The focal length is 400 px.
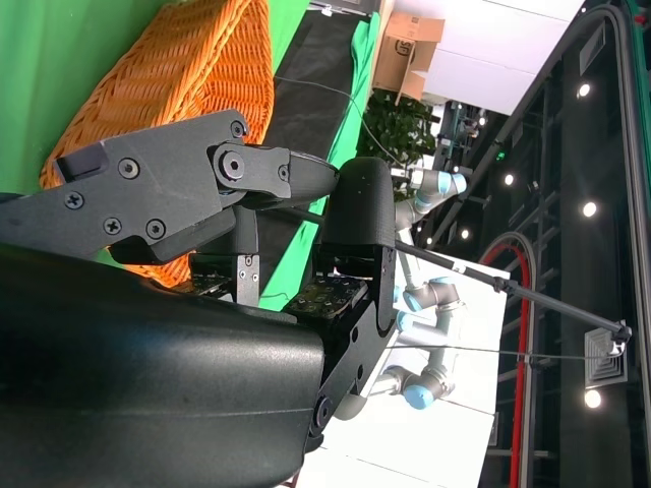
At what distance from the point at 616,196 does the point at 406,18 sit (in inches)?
102.98

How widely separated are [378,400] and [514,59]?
7.485ft

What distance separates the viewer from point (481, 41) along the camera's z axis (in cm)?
250.3

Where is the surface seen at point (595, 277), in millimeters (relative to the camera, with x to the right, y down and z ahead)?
(2460, 316, 3624)

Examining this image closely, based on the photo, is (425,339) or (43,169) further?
(425,339)

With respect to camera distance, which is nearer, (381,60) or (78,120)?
(78,120)

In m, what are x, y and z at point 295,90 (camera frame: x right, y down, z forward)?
(-0.100, -0.449, 1.166)

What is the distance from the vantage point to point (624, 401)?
2.910 m

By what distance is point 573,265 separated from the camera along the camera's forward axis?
3.974m

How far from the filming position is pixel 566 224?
13.846 ft

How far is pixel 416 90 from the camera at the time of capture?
106.19 inches

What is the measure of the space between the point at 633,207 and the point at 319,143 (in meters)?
3.090

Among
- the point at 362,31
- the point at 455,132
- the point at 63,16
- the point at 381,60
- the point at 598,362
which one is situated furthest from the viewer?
the point at 455,132

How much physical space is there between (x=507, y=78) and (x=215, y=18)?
2901 mm

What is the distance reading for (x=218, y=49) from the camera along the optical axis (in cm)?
31.1

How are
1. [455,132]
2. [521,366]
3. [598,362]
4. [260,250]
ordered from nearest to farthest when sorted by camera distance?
[260,250] < [598,362] < [521,366] < [455,132]

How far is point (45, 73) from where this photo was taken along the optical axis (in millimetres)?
261

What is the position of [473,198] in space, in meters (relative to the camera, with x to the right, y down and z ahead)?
(2.274, -0.699, 6.242)

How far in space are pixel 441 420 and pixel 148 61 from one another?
207.2cm

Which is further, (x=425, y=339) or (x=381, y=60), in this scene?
(x=381, y=60)

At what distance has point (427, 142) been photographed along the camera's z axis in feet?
15.409

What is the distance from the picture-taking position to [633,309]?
10.288 ft

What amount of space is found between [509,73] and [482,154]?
355.0 centimetres
